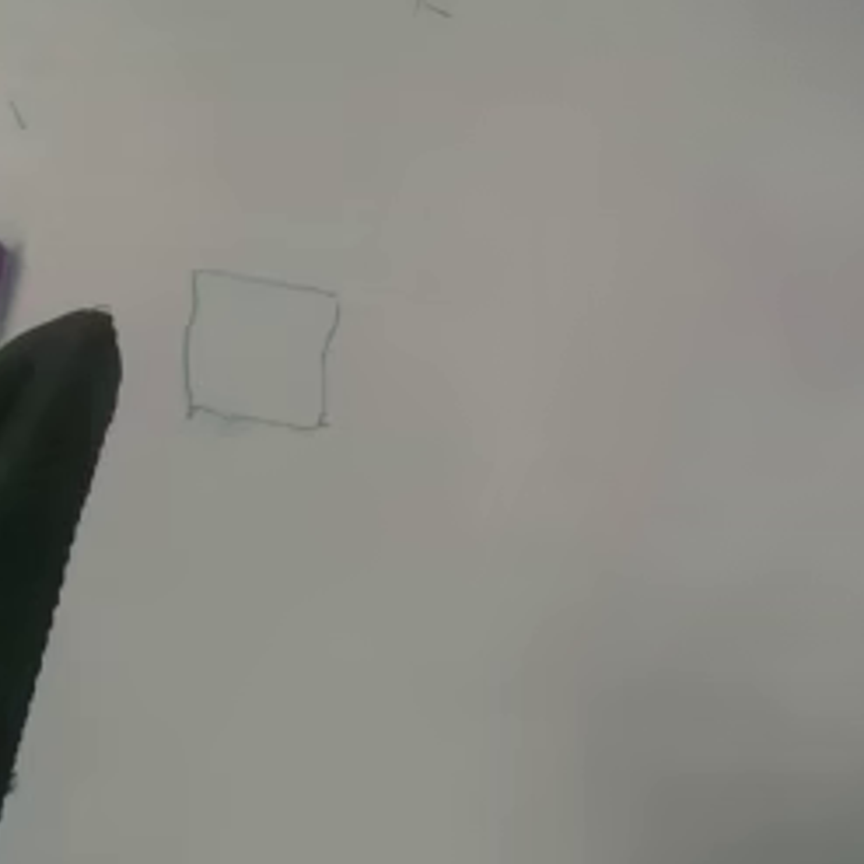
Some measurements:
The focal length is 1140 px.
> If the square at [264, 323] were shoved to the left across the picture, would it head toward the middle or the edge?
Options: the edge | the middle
the edge
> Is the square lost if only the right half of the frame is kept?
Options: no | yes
yes
